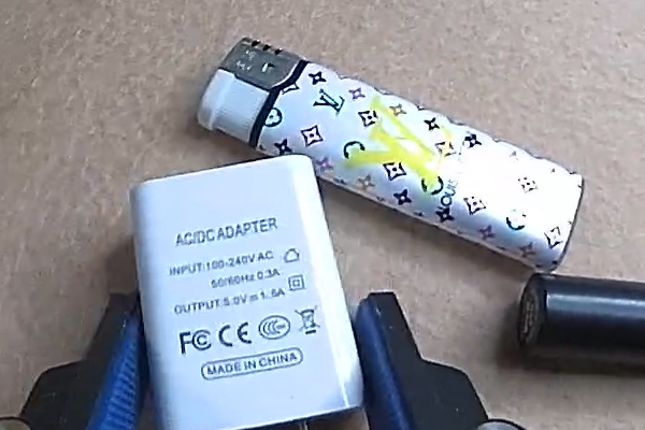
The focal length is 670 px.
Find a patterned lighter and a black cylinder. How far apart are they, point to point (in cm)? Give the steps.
Patterned lighter: at (399, 158), depth ~ 13.0 cm
Black cylinder: at (635, 325), depth ~ 10.9 cm
Gap across the image ~ 5.5 cm
Depth gap = 13.0 - 10.9 = 2.1 cm
Straight-line distance = sqrt(gap across the image**2 + depth gap**2) = sqrt(5.5**2 + 2.1**2) = 5.9 cm
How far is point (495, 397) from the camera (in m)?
0.118
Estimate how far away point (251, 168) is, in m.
0.119
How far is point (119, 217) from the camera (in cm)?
13.9
